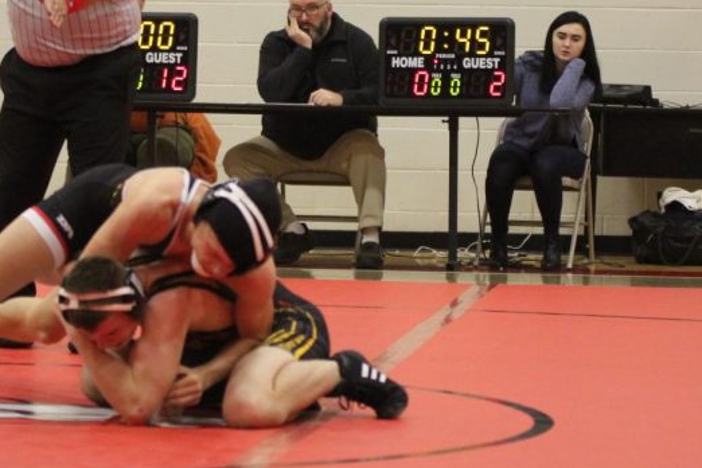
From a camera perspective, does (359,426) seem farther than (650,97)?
No

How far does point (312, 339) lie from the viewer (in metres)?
6.94

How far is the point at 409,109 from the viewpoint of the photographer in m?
15.1

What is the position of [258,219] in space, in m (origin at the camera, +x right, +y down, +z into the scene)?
(-0.20, -0.03, 6.17)

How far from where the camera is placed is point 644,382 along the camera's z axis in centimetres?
810

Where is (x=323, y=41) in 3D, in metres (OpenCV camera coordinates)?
(-0.15, -1.06, 15.75)

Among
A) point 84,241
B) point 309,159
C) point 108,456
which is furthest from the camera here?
point 309,159

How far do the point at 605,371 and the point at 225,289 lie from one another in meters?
2.13

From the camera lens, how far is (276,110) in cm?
1505

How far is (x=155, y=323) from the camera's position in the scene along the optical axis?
21.1 feet

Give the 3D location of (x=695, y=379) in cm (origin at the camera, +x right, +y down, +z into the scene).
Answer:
(99, 42, 824)

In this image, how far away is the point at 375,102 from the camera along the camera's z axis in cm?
1543

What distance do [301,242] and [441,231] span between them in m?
2.97

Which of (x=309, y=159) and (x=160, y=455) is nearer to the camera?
(x=160, y=455)

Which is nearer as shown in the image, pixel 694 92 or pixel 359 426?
pixel 359 426

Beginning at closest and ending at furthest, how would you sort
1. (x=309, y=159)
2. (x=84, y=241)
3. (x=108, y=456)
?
(x=108, y=456) → (x=84, y=241) → (x=309, y=159)

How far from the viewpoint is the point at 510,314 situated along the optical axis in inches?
445

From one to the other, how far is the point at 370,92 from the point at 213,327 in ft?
28.5

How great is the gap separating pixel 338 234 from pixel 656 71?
2293 mm

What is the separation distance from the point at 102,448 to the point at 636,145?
1132 cm

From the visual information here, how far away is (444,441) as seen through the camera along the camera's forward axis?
6217 mm

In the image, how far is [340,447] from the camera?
19.9 feet

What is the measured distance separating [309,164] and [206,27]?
277cm
